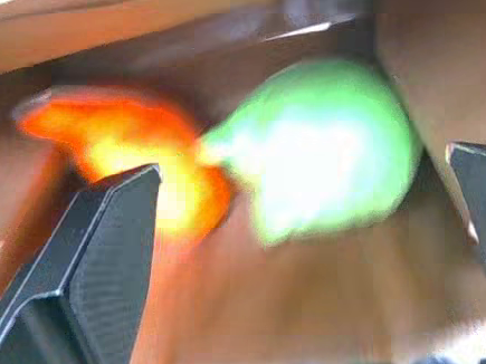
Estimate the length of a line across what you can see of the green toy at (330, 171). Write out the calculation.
True size ≈ 6.6 cm
Opposite edges: (266, 82), (368, 223)
Apparent size = √((368 - 266)² + (223 - 82)²) = 174 px
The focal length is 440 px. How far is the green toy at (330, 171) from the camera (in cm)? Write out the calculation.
Distance = focal length · true size / apparent size = 440 · 6.6 / 174 = 16.7 cm
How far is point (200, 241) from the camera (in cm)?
18.3
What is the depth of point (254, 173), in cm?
16.5
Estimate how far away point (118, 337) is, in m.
0.074
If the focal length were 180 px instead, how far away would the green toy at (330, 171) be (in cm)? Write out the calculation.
Distance = focal length · true size / apparent size = 180 · 6.6 / 174 = 6.8 cm
